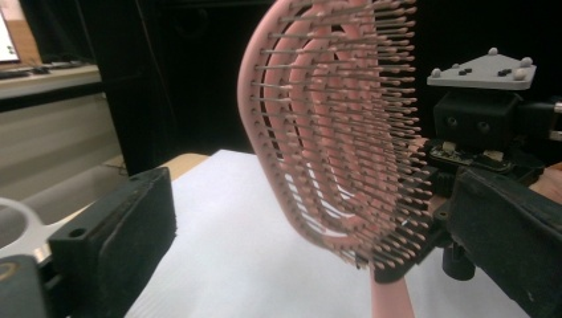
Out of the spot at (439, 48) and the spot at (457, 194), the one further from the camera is the spot at (439, 48).
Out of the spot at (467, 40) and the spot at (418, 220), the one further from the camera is the spot at (467, 40).
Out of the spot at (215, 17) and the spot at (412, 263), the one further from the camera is the spot at (215, 17).
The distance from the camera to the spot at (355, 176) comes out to 5 inches.
